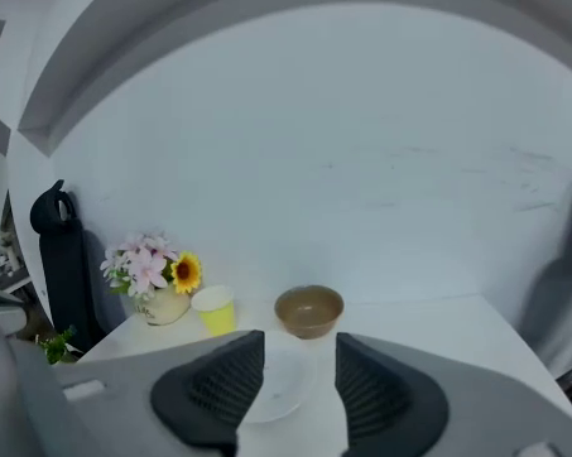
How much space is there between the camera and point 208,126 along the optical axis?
1.080ft

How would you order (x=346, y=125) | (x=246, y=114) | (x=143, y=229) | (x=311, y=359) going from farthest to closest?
(x=143, y=229) > (x=246, y=114) > (x=346, y=125) > (x=311, y=359)

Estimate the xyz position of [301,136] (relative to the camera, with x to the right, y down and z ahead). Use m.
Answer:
(0.023, -0.151, 0.299)

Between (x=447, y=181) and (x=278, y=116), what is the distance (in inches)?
12.12

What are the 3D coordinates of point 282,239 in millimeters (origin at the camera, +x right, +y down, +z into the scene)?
(-7, 20, 355)

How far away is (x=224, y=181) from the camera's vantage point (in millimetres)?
351

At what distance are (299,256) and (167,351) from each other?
0.995 feet

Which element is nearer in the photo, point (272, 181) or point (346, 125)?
point (346, 125)

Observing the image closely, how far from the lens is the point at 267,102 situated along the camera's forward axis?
0.970 feet

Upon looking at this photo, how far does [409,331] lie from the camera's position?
0.257 metres

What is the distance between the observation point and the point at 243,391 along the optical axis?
2.81 inches

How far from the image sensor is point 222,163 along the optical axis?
0.342 m

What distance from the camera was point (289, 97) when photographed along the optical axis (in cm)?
28.5

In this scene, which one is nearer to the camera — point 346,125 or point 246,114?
point 346,125

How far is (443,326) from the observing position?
244mm

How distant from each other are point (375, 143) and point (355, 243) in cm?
17.2

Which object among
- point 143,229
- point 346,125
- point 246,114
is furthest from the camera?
point 143,229

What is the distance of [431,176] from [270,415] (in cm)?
41.9

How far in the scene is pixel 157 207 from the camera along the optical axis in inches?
16.06

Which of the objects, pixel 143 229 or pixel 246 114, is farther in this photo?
pixel 143 229

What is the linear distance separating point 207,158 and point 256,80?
167mm

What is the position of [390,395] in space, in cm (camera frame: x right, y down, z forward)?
(3.8, 6.3, 5.0)

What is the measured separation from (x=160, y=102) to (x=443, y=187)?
57.9cm
